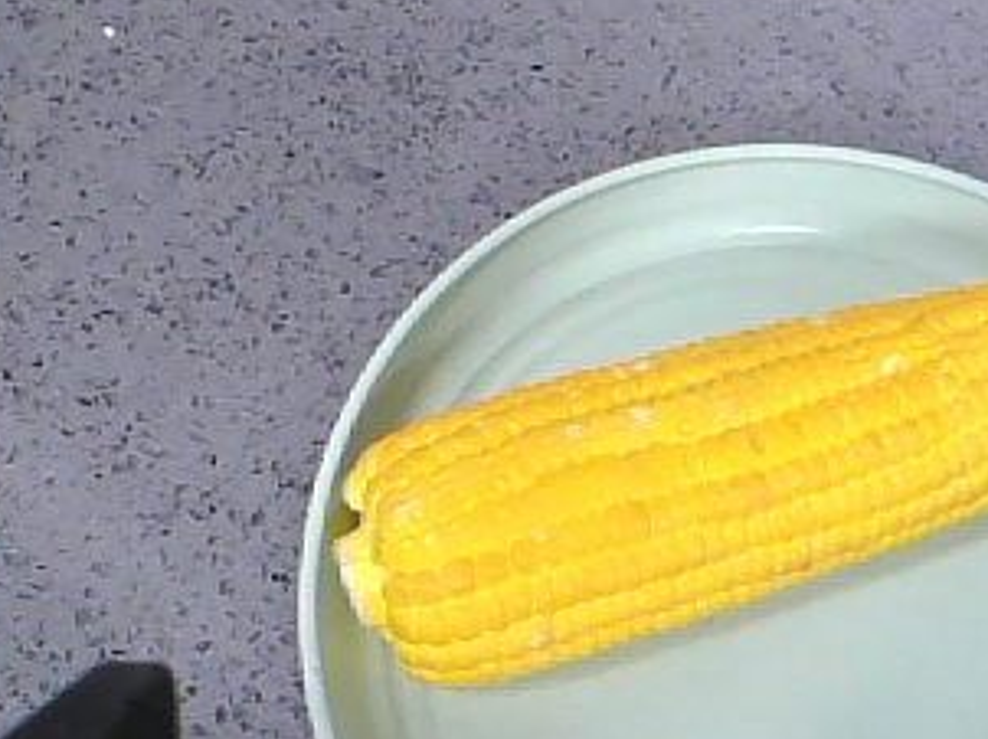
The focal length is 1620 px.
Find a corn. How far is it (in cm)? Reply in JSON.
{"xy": [580, 515], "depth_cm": 27.3}
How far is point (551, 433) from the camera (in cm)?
27.8
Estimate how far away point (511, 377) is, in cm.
32.3
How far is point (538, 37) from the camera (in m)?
0.381
